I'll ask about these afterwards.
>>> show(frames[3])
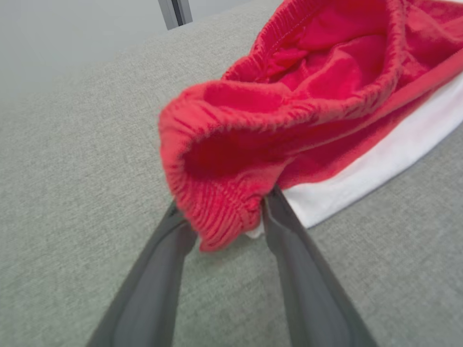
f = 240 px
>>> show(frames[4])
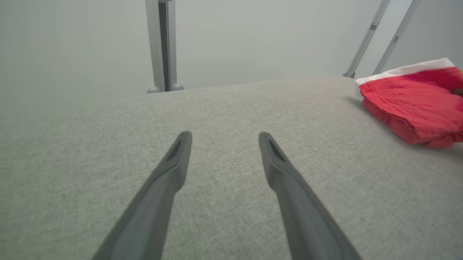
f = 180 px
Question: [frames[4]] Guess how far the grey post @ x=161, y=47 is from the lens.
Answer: 50.2 cm

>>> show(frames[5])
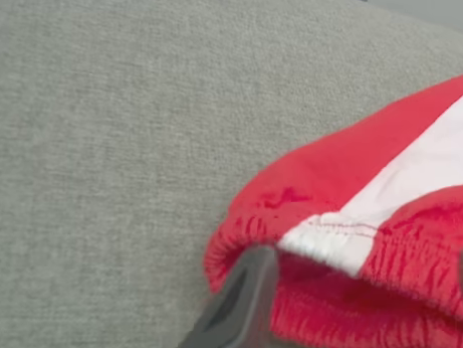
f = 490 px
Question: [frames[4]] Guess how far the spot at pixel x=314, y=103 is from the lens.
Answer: 27.0 cm

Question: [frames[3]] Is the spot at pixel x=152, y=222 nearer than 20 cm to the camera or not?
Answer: yes

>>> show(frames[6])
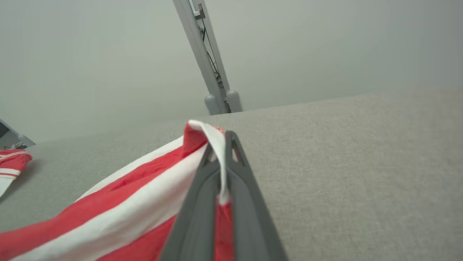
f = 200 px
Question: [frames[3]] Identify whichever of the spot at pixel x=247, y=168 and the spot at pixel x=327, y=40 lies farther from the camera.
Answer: the spot at pixel x=327, y=40

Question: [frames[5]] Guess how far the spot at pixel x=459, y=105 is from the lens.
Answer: 22.8 cm

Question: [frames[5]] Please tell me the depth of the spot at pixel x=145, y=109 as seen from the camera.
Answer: 19.4 cm

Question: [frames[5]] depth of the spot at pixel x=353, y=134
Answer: 19.5 cm

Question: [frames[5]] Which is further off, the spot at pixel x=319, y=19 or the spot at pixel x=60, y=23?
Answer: the spot at pixel x=319, y=19

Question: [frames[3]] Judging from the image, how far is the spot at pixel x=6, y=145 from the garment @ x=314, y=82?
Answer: 23.5 cm

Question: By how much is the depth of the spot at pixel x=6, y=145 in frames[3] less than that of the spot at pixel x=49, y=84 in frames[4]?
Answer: 22.0 cm

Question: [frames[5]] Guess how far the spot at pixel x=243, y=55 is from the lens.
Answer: 23.0 cm

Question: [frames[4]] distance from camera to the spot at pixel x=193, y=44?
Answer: 53.8 cm

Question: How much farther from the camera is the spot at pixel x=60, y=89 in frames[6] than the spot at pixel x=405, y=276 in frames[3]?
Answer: 57.6 cm

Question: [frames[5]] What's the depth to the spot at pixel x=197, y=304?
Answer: 14.8 cm

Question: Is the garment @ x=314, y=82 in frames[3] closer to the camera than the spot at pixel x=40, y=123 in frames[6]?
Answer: yes

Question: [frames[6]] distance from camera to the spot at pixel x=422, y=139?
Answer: 21.9 cm

